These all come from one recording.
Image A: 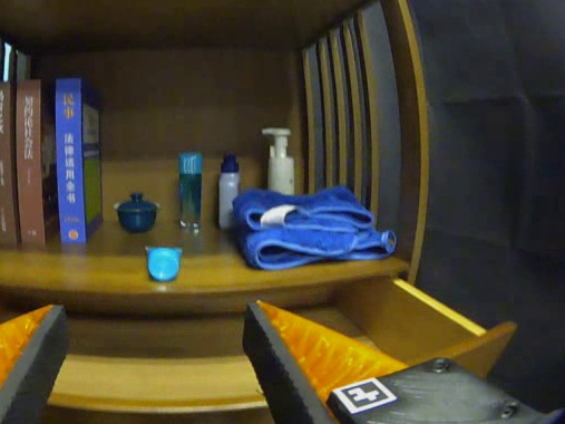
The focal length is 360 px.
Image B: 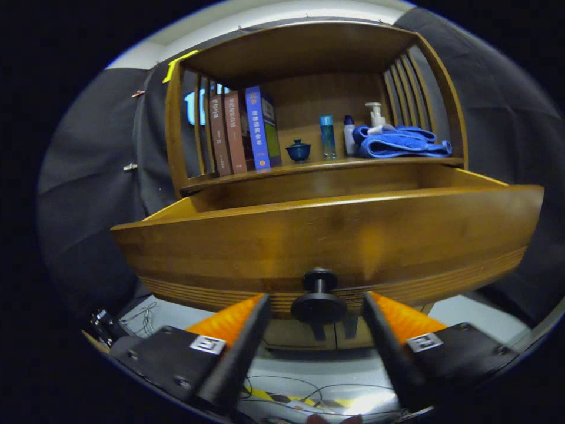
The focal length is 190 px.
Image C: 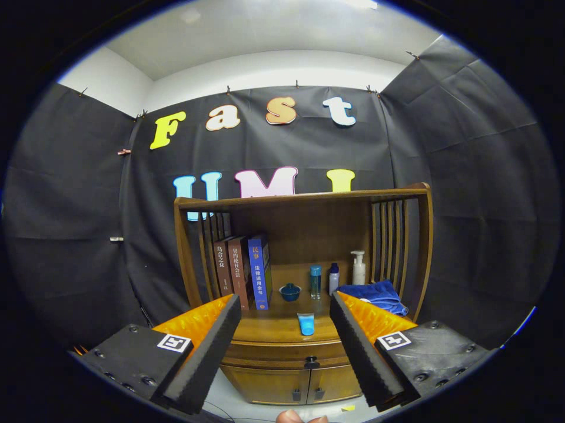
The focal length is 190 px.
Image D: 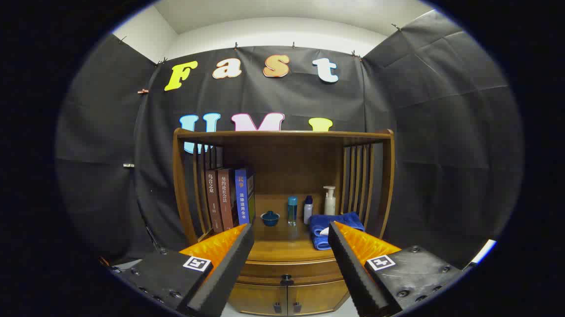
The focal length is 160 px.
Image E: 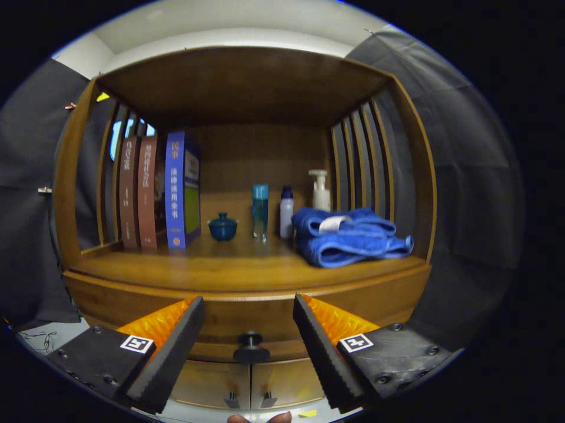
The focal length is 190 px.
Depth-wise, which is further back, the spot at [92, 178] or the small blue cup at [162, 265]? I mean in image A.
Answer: Out of the spot at [92, 178] and the small blue cup at [162, 265], the one further from the camera is the spot at [92, 178].
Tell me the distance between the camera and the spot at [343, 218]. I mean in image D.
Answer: The camera sees the spot at [343, 218] at a depth of 0.50 metres.
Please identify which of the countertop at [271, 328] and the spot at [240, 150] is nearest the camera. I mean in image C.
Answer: Between the spot at [240, 150] and the countertop at [271, 328], the nearer to the camera turns out to be the countertop at [271, 328].
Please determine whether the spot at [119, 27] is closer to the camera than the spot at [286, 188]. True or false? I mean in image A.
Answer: True.
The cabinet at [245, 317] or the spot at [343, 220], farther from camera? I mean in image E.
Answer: Comparing the spot at [343, 220] and the cabinet at [245, 317], the more distant object is the spot at [343, 220].
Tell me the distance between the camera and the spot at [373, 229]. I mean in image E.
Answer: The camera's distance to the spot at [373, 229] comes out to 0.28 metres.
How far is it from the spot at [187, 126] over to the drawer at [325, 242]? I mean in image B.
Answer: Straight-line distance, the spot at [187, 126] to the drawer at [325, 242]: 1.16 metres.
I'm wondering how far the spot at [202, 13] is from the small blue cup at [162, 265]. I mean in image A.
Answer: Measured in 3D, the distance from the small blue cup at [162, 265] to the spot at [202, 13] is 0.39 metres.
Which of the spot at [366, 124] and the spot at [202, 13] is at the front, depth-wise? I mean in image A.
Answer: Measured from the camera, the closer of the spot at [366, 124] and the spot at [202, 13] is the spot at [202, 13].
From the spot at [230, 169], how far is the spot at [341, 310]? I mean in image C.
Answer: The estimated distance from the spot at [341, 310] to the spot at [230, 169] is 1.07 metres.
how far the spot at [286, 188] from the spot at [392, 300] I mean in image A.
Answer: Measured point to point, the spot at [286, 188] and the spot at [392, 300] are 0.29 metres apart.
